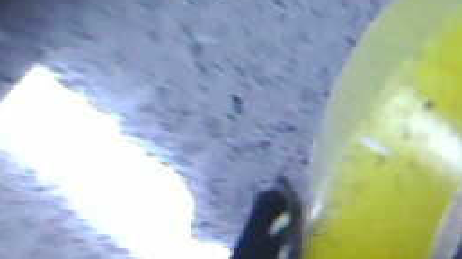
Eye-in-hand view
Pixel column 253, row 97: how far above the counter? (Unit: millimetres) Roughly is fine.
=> 0 millimetres.
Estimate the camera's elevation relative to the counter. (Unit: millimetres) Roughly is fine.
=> 218 millimetres.
